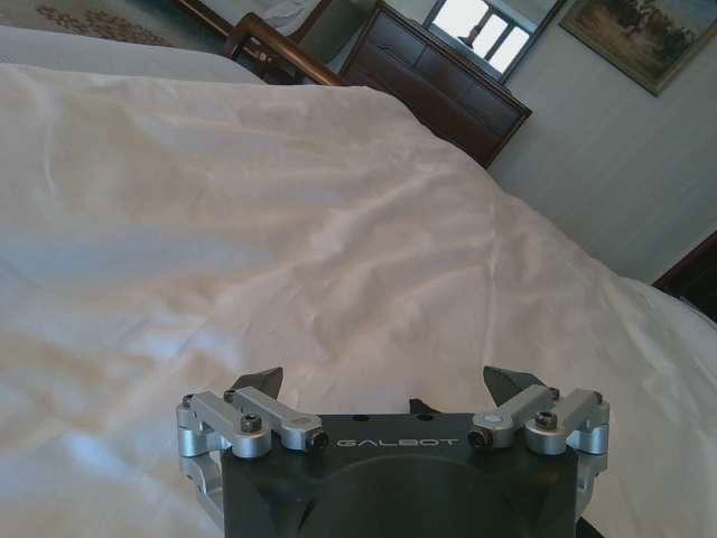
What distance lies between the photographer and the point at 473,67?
2677mm

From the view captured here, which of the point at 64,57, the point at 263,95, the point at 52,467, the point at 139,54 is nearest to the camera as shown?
the point at 52,467

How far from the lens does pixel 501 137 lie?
2771mm

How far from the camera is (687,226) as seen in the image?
3084 millimetres

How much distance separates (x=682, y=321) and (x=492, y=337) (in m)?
1.047

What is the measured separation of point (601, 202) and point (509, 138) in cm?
95.6

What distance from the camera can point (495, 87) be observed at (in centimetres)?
267.8

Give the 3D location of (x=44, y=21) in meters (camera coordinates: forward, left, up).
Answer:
(1.887, 1.366, 1.088)

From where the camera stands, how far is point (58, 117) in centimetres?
30.3

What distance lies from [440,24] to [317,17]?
96.0 centimetres

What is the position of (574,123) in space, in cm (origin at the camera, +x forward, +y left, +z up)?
(304.2, -146.8, 104.4)

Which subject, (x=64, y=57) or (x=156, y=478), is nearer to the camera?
(x=156, y=478)

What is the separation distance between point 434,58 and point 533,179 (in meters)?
1.162

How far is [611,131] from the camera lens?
3.001 m

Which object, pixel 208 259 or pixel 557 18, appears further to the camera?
pixel 557 18

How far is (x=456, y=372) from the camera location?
385 millimetres

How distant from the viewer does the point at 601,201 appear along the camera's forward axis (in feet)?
10.417

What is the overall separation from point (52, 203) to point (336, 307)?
202 mm

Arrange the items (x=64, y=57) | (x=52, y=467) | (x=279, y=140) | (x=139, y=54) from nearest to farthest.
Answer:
(x=52, y=467) < (x=279, y=140) < (x=64, y=57) < (x=139, y=54)

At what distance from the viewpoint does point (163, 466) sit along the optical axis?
19.7 centimetres

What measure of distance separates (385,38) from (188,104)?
8.607 ft

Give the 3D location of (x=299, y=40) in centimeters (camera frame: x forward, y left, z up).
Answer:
(261.1, 36.9, 138.9)
